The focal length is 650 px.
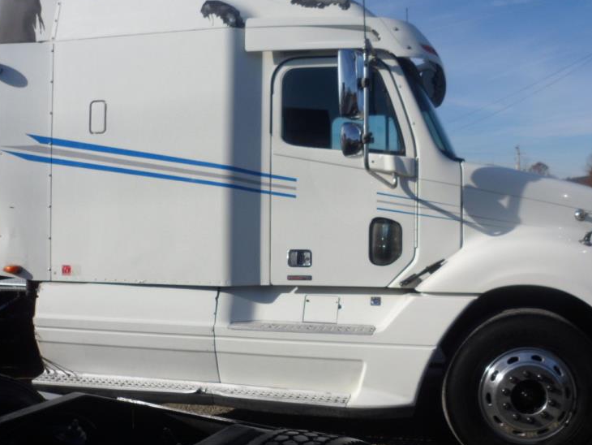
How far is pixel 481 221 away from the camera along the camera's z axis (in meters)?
4.29

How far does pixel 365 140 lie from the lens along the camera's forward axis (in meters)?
4.14

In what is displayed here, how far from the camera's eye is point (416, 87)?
14.8 feet

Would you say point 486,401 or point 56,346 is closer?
point 486,401

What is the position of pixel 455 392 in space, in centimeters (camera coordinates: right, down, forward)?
(100, 107, 404)

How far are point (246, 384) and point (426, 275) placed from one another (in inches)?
56.4

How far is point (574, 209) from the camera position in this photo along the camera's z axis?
4269 mm

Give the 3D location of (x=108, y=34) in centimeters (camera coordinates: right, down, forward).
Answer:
(-136, -136, 475)

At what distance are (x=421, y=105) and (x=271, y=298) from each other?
5.58 feet

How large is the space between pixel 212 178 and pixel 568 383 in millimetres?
2665

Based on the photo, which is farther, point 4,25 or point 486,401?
point 4,25

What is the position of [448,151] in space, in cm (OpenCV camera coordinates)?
(107, -50, 452)

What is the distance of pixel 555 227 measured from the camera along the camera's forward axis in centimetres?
421

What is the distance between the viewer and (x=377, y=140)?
4399 millimetres

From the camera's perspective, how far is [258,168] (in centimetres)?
452

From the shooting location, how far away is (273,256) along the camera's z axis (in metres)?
4.51

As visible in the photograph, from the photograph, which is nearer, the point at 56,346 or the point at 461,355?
the point at 461,355

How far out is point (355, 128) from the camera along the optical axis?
4.13 m

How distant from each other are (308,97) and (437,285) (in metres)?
1.57

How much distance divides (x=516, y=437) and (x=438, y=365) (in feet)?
2.39

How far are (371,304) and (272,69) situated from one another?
1.77 meters
